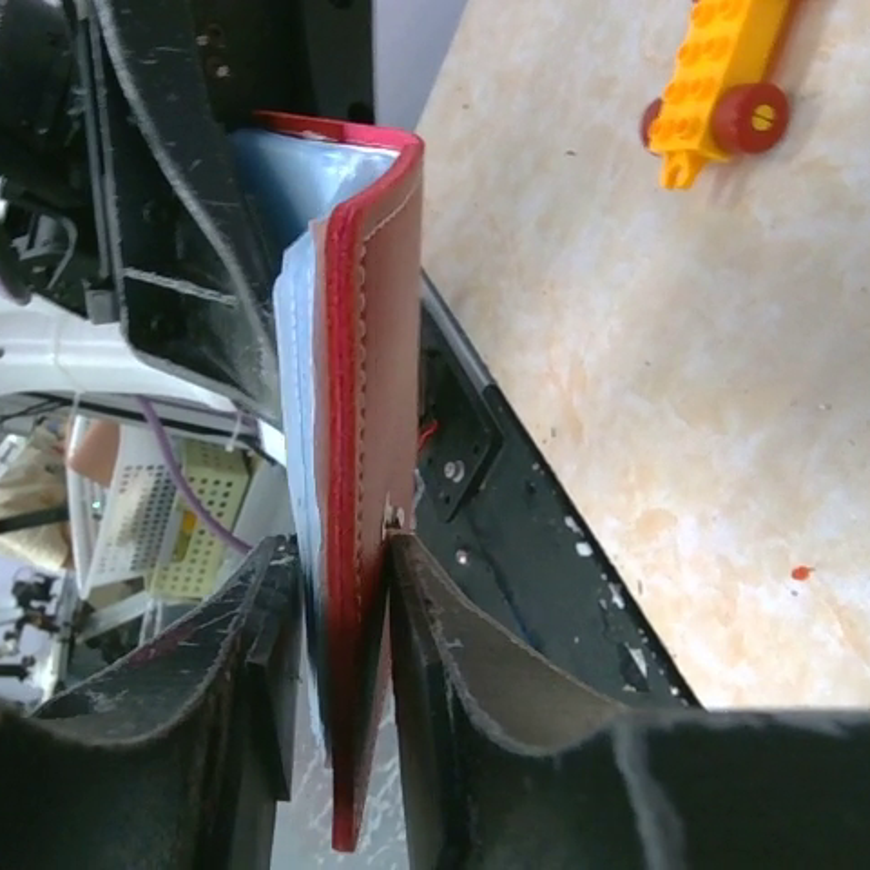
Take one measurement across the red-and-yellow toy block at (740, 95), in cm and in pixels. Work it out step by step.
Real size ≈ 5.0 cm
Edge pixels: (663, 89), (786, 99)
Size in the image = √((786 - 663)² + (99 - 89)²) = 123 px
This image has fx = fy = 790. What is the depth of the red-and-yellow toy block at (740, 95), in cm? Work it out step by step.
Distance = focal length × real size / size in the image = 790 × 5.0 / 123 = 32.1 cm
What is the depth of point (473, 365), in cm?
51.4
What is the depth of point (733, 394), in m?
0.314
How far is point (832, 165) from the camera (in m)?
0.290
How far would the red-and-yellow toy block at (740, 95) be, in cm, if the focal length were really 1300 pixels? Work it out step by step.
Distance = focal length × real size / size in the image = 1300 × 5.0 / 123 = 52.8 cm
